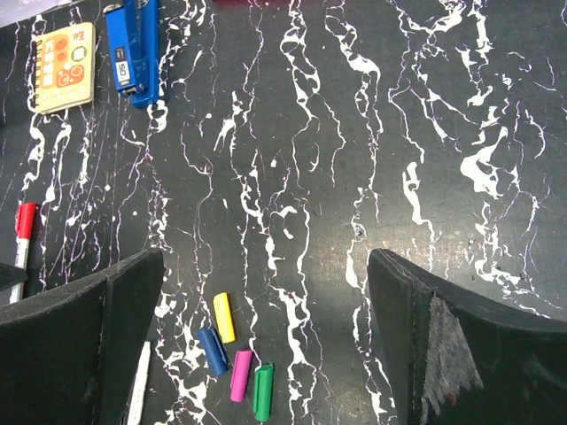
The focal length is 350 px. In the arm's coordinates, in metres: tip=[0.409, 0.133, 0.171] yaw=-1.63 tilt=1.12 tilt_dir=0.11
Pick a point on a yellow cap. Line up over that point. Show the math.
Yellow cap: pixel (223, 314)
Where the gripper would land: (328, 273)
Error right in the picture ≈ -0.091 m
Error up in the picture ≈ -0.034 m
Picture right, in the arm's axes = (cos(yaw), sin(yaw)) = (cos(-1.63), sin(-1.63)) = (-0.059, -0.998)
Picture up, in the arm's axes = (-sin(yaw), cos(yaw)) = (0.998, -0.059)
Move = error right · picture right + error up · picture up = -0.091 · (-0.059, -0.998) + (-0.034) · (0.998, -0.059) = (-0.029, 0.093) m
Goal = tip + move = (0.409, 0.133) + (-0.029, 0.093) = (0.380, 0.226) m
Distance to move = √((-0.029)² + 0.093²) = 0.097 m
Lined up already (within 0.02 m)? 0.097 ≥ 0.02, so no
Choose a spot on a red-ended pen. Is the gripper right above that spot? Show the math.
Red-ended pen: pixel (27, 212)
Where the gripper would land: (328, 273)
Error right in the picture ≈ -0.336 m
Error up in the picture ≈ 0.071 m
Picture right, in the arm's axes = (cos(yaw), sin(yaw)) = (cos(-1.63), sin(-1.63)) = (-0.059, -0.998)
Picture up, in the arm's axes = (-sin(yaw), cos(yaw)) = (0.998, -0.059)
Move = error right · picture right + error up · picture up = -0.336 · (-0.059, -0.998) + 0.071 · (0.998, -0.059) = (0.091, 0.331) m
Goal = tip + move = (0.409, 0.133) + (0.091, 0.331) = (0.500, 0.464) m
Distance to move = √(0.091² + 0.331²) = 0.343 m
Lined up (within 0.02 m)? 0.343 ≥ 0.02, so no
